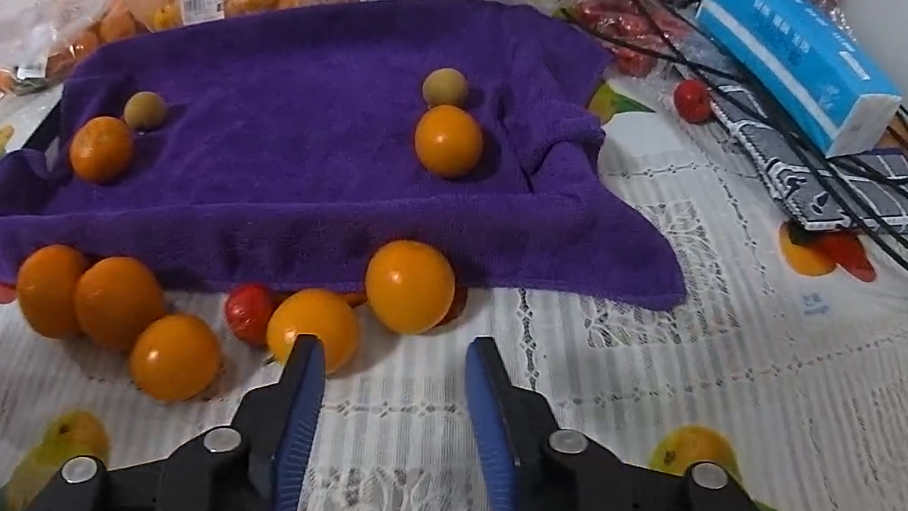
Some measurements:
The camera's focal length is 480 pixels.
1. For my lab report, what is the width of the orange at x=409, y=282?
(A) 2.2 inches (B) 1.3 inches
B
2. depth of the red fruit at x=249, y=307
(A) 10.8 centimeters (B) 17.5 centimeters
B
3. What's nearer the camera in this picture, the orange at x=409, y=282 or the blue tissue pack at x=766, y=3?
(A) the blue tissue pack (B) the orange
B
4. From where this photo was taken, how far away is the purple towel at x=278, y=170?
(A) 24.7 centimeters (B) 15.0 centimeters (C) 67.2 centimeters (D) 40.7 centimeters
A
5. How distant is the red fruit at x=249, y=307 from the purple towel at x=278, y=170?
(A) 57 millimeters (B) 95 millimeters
B
